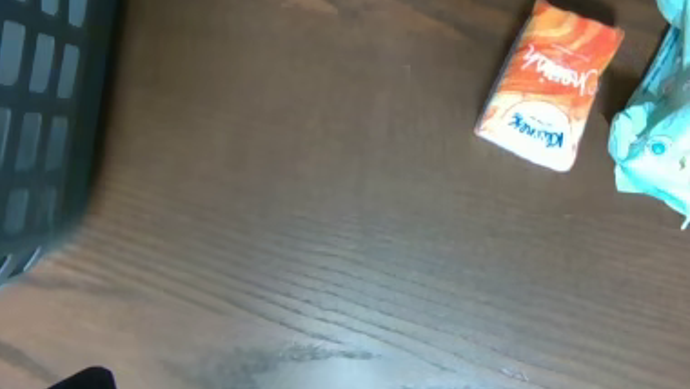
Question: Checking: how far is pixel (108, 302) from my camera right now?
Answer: Around 14.2 in.

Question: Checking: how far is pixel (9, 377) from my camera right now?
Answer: Around 14.7 in.

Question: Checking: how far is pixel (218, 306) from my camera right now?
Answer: Around 13.7 in.

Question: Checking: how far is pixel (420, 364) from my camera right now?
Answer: Around 12.8 in.

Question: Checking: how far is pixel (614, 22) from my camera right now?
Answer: Around 11.9 in.

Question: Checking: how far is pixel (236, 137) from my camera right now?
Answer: Around 13.5 in.

